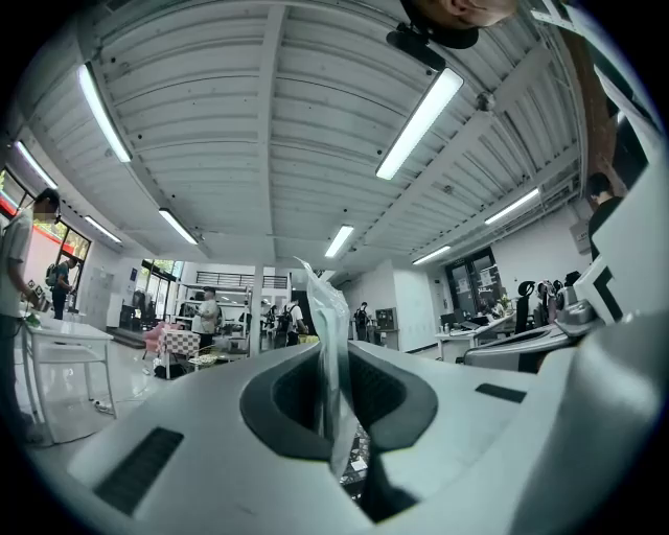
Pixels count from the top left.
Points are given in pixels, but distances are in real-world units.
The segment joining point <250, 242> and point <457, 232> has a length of 500 cm.
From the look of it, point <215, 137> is 120 cm from the camera.
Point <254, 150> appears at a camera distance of 148 cm.
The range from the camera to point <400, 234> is 345 cm.
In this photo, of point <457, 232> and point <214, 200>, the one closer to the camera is point <214, 200>.
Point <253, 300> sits 388 cm from the camera.
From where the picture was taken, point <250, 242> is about 351 cm away.
